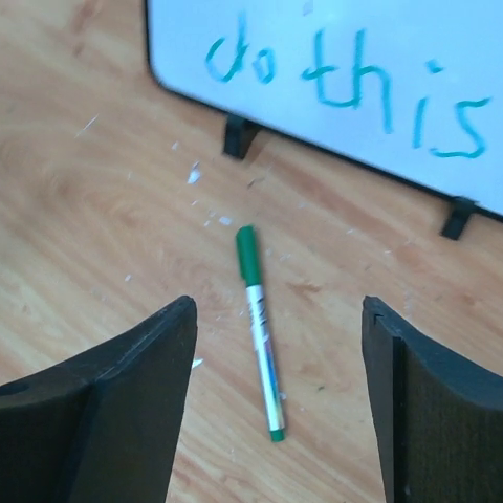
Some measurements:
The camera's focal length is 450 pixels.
Do we move right or left to line up with the marker located at x=260, y=331?
left

how much further does the gripper need to advance to be level with the marker located at x=260, y=331
Close to 6.8 cm.

